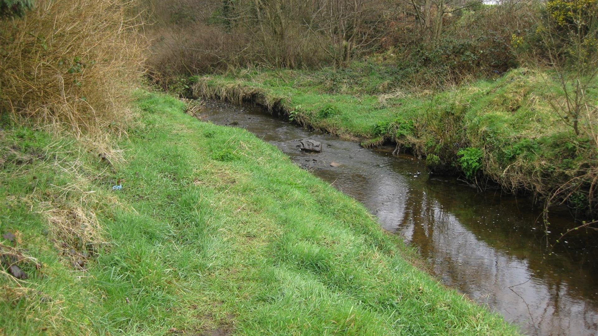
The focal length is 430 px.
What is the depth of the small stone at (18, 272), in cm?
331.6
